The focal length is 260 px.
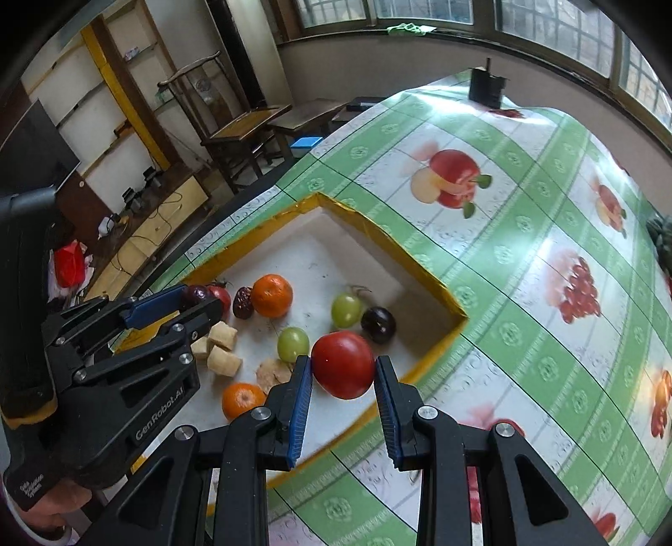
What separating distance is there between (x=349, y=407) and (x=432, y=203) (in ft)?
0.686

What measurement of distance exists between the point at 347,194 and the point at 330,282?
0.105 m

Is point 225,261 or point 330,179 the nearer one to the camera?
point 225,261

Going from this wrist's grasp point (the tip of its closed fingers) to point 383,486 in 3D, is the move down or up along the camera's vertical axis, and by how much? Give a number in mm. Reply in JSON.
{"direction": "down", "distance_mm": 99}

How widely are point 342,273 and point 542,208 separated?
9.83 inches

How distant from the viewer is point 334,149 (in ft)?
0.934

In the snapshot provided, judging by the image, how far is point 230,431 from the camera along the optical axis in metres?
0.068

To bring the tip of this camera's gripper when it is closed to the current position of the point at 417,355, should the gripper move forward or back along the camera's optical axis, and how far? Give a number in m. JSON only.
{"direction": "forward", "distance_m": 0.059}

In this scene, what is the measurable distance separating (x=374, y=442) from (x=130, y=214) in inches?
75.75

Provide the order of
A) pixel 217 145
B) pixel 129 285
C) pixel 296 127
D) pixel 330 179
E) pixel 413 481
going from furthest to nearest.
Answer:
pixel 129 285
pixel 217 145
pixel 296 127
pixel 330 179
pixel 413 481

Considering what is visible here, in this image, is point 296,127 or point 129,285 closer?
point 296,127

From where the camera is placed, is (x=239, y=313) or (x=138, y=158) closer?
(x=239, y=313)

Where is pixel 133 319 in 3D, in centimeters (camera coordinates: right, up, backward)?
(-13.0, -1.3, -12.6)

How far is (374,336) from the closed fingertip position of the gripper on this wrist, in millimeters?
64

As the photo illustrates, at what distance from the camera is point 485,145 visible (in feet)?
0.775

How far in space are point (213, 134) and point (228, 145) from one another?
25.9cm

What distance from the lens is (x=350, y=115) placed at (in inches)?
37.58

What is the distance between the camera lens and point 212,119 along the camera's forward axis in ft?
3.914

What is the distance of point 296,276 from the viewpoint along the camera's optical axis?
239 mm

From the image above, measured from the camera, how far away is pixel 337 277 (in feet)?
0.757

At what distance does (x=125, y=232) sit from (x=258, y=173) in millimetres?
953

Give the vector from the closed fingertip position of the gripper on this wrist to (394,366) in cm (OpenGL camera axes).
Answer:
(4.1, -1.5, -5.9)

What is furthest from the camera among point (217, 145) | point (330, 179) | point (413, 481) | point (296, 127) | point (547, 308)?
point (217, 145)

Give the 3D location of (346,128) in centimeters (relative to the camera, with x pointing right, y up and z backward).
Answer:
(1.0, 22.1, -28.5)

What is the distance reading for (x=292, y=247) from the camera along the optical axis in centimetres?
25.3

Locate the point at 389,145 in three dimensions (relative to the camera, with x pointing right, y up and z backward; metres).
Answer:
(0.062, 0.182, -0.266)

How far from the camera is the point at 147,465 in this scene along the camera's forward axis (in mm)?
47
